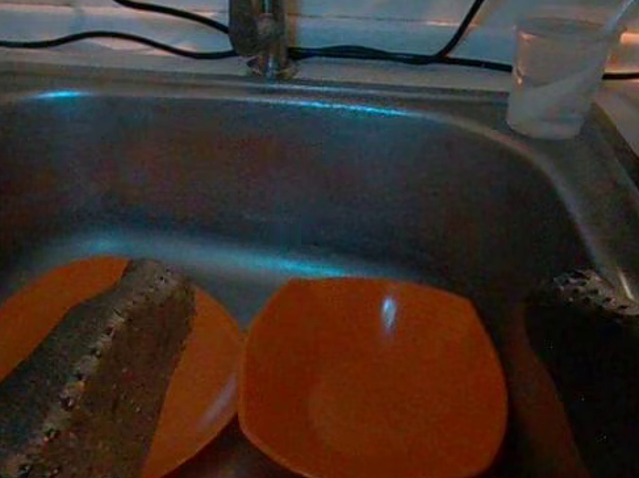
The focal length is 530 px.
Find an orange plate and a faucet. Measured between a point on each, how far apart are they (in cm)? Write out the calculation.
Orange plate: at (372, 385), depth: about 39.4 cm
Faucet: at (257, 4), depth: about 40.2 cm
Offset across the image: about 30.1 cm
Depth offset = 40.2 - 39.4 = 0.8 cm
Total distance = sqrt(offset across the image^2 + depth offset^2) = sqrt(30.1^2 + 0.8^2) = 30.1 cm
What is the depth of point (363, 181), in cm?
44.1
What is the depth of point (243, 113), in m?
0.435
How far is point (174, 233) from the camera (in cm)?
49.6
